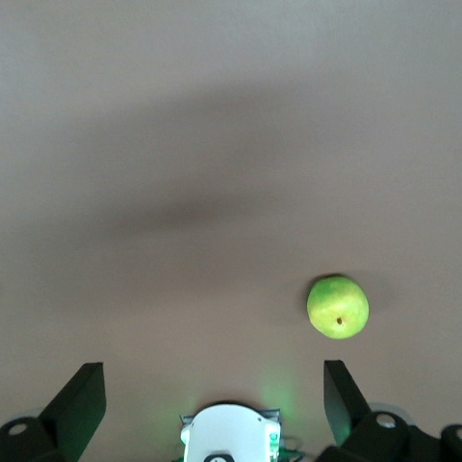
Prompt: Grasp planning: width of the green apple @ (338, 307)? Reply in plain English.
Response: The physical width of the green apple @ (338, 307) comes out to 8.0 cm.

